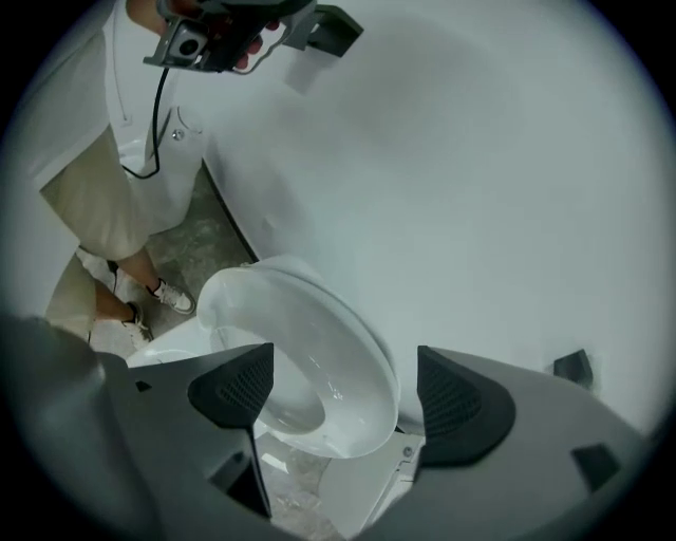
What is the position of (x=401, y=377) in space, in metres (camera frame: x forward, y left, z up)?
(0.582, -0.266, -0.471)

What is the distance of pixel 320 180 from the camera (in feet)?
1.414

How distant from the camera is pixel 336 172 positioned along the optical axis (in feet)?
1.295

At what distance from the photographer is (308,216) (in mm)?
512

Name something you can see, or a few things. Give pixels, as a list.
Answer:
- white oval plastic toilet seat [359, 360]

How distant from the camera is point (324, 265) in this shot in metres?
0.566

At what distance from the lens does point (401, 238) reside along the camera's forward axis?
0.372 metres

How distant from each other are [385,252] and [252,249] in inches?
31.27

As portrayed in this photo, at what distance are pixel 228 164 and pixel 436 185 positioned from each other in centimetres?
101.6

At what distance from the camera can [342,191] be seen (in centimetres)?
40.9

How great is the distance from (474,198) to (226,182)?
1.162 m

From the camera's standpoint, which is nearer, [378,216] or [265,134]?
[378,216]

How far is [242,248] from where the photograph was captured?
0.930m

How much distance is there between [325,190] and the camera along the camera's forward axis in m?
0.436

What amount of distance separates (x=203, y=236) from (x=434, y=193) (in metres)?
1.168

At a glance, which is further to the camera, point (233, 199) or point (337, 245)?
point (233, 199)

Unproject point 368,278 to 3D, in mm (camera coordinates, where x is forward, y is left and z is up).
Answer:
(481, -85, -31)
